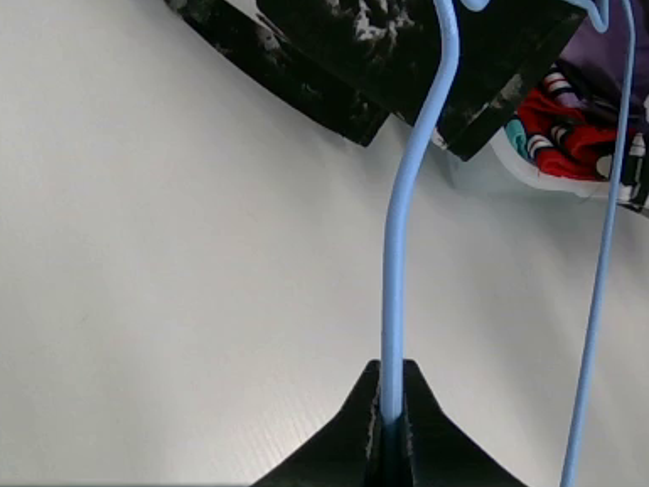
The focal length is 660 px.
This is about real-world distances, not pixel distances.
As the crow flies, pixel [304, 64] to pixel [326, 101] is 2.8 centimetres.
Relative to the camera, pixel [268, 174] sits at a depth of 45.2 centimetres.
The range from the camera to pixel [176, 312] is 39.8 centimetres.
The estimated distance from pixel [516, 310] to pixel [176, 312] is 25.1 centimetres.
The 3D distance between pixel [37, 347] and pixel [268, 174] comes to 17.7 centimetres.
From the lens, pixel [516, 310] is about 49.0 centimetres away.
